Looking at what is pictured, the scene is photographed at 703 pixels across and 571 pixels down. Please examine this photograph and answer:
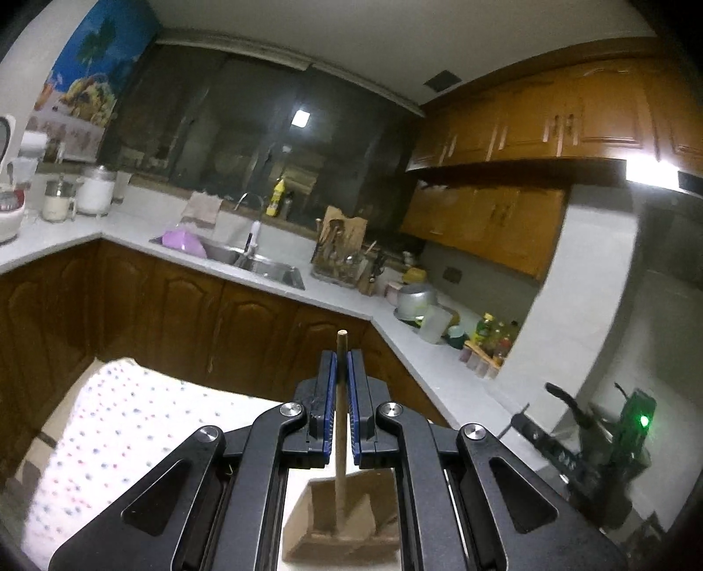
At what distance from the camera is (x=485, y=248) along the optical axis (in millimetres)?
1067

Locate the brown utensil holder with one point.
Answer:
(343, 534)

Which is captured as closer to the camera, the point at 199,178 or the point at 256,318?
the point at 256,318

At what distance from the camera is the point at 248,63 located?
1.384 metres

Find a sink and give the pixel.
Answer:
(264,266)

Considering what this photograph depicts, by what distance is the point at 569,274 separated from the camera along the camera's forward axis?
682 mm

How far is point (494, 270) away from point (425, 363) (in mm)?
751

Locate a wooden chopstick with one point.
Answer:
(339,444)

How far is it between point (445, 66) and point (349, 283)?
1.501m

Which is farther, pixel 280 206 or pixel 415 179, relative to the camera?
pixel 415 179

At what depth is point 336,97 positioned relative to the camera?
1610 mm

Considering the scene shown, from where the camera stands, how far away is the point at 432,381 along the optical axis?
827 millimetres

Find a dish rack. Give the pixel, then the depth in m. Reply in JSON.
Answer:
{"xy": [341, 251], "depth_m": 1.585}

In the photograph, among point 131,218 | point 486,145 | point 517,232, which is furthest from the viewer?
point 131,218

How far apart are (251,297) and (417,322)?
80.1cm

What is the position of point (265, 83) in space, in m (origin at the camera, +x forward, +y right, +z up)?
(1.474, -0.520, 1.459)

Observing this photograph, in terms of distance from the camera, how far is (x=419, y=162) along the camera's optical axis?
161.5 centimetres

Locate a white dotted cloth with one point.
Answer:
(101, 431)

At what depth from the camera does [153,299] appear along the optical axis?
3.462ft

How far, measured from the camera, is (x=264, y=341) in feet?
4.077

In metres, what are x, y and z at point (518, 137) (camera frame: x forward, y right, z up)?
(0.819, 0.756, 0.636)

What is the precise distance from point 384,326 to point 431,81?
1.565 m
